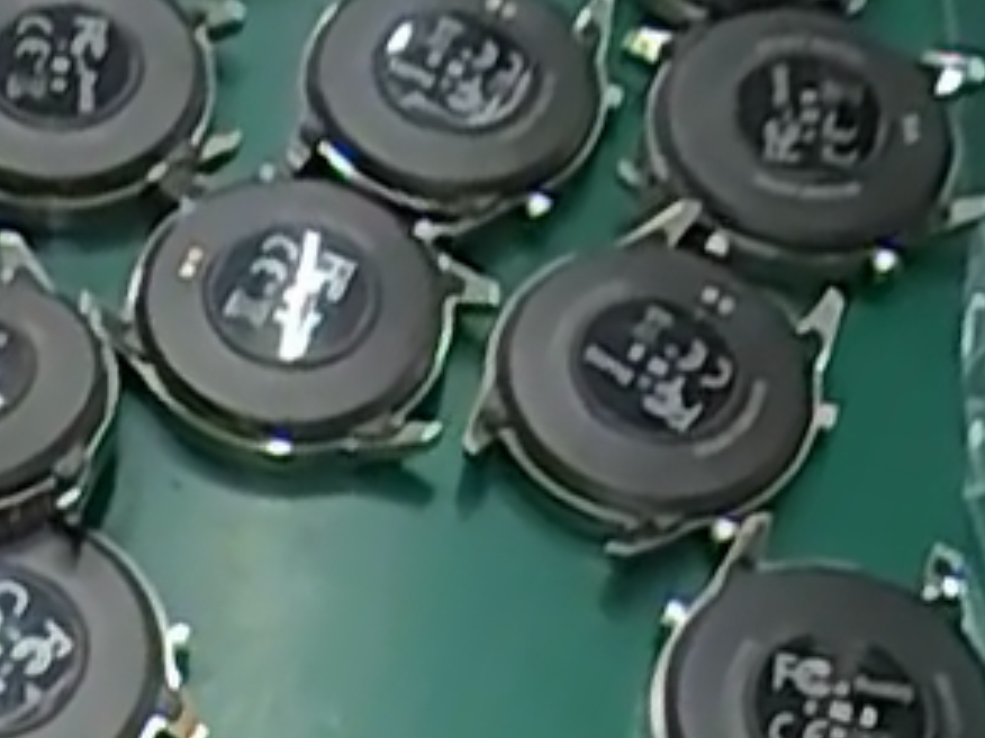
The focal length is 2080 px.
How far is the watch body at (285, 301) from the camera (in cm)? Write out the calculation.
Edges: (123, 303), (496, 303)
Real size ≈ 5.4 cm
Size in the image = 496 − 123 = 373 px
Distance = focal length × real size ÷ size in the image = 2080 × 5.4 ÷ 373 = 30.1 cm
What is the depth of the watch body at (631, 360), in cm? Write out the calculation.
Edges: (828, 289), (642, 553)
Real size ≈ 4.5 cm
Size in the image = √((828 − 642)² + (553 − 289)²) = 323 px
Distance = focal length × real size ÷ size in the image = 2080 × 4.5 ÷ 323 = 29.0 cm
